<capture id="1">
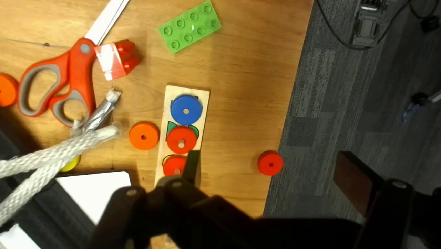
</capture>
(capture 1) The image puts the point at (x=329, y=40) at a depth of 122.3 centimeters.
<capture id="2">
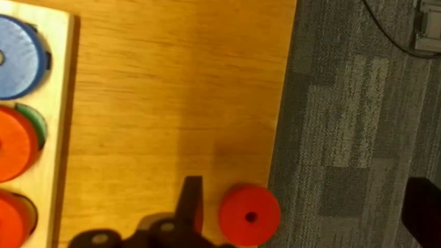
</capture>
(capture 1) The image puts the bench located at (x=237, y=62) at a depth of 31.5 centimeters.
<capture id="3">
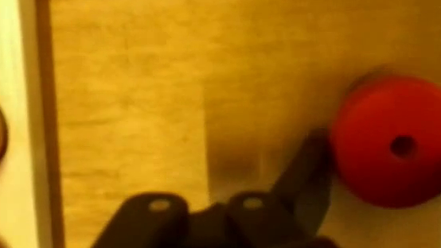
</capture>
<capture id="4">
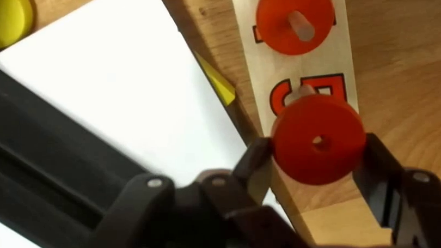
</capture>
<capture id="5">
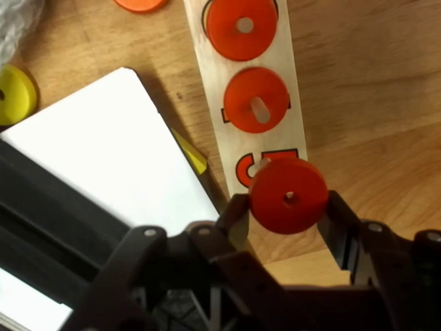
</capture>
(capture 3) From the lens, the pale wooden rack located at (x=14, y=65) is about 15.1 centimeters away.
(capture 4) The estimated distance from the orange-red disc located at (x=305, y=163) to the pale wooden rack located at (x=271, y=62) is 6.9 centimeters.
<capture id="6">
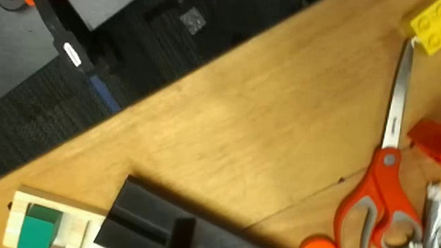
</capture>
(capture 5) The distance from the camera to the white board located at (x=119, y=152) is 19.6 centimeters.
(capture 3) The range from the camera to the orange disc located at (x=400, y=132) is 14.6 centimeters.
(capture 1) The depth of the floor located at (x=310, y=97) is 131.2 centimeters.
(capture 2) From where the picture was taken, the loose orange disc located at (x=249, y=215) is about 21.6 centimeters away.
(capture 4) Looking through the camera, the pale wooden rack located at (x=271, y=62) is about 20.3 centimeters away.
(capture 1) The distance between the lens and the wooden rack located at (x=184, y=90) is 30.7 centimeters.
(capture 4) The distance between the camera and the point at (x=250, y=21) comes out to 19.4 centimeters.
